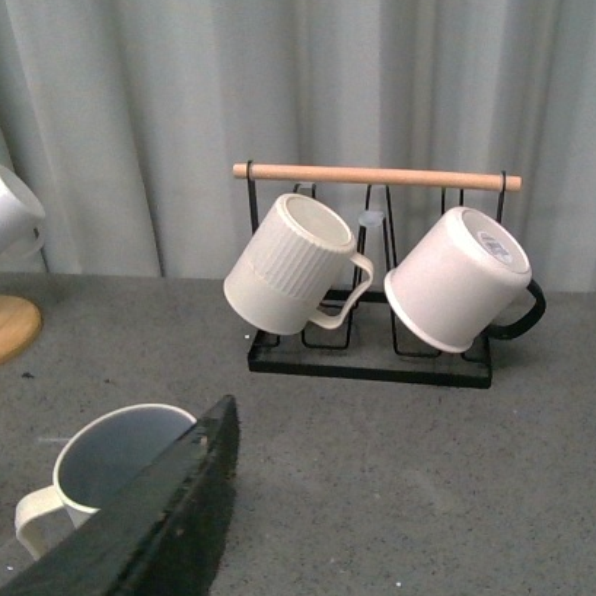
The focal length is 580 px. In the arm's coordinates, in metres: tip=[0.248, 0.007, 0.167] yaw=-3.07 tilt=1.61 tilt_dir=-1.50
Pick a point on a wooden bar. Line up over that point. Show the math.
Wooden bar: at (375, 175)
Spot straight below the gripper: below the image
Error right in the image ≈ 0.001 m
Error up in the image ≈ 0.411 m
Image right, in the arm's axes = (cos(yaw), sin(yaw)) = (cos(-3.07), sin(-3.07)) = (-0.997, -0.072)
Image up, in the arm's axes = (-sin(yaw), cos(yaw)) = (0.072, -0.997)
Move = error right × image right + error up × image up = 0.001 × (-0.997, -0.072) + 0.411 × (0.072, -0.997) = (0.029, -0.410) m
Target = tip + move = (0.248, 0.007) + (0.029, -0.410) = (0.277, -0.403) m
Length of the move = √(0.029² + (-0.410)²) = 0.411 m
Lined up to begin with (within 0.02 m)? 0.411 ≥ 0.02, so no
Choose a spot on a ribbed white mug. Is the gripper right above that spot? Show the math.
Ribbed white mug: at (290, 264)
Spot straight below the gripper: below the image
Error right in the image ≈ -0.067 m
Error up in the image ≈ 0.333 m
Image right, in the arm's axes = (cos(yaw), sin(yaw)) = (cos(-3.07), sin(-3.07)) = (-0.997, -0.072)
Image up, in the arm's axes = (-sin(yaw), cos(yaw)) = (0.072, -0.997)
Move = error right × image right + error up × image up = -0.067 × (-0.997, -0.072) + 0.333 × (0.072, -0.997) = (0.091, -0.327) m
Target = tip + move = (0.248, 0.007) + (0.091, -0.327) = (0.339, -0.320) m
Length of the move = √(0.091² + (-0.327)²) = 0.339 m
Lined up (within 0.02 m)? 0.339 ≥ 0.02, so no
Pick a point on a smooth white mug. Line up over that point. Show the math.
Smooth white mug: at (455, 280)
Spot straight below the gripper: below the image
Error right in the image ≈ 0.059 m
Error up in the image ≈ 0.311 m
Image right, in the arm's axes = (cos(yaw), sin(yaw)) = (cos(-3.07), sin(-3.07)) = (-0.997, -0.072)
Image up, in the arm's axes = (-sin(yaw), cos(yaw)) = (0.072, -0.997)
Move = error right × image right + error up × image up = 0.059 × (-0.997, -0.072) + 0.311 × (0.072, -0.997) = (-0.036, -0.314) m
Target = tip + move = (0.248, 0.007) + (-0.036, -0.314) = (0.212, -0.307) m
Length of the move = √((-0.036)² + (-0.314)²) = 0.316 m
Lined up to begin with (within 0.02 m)? 0.316 ≥ 0.02, so no
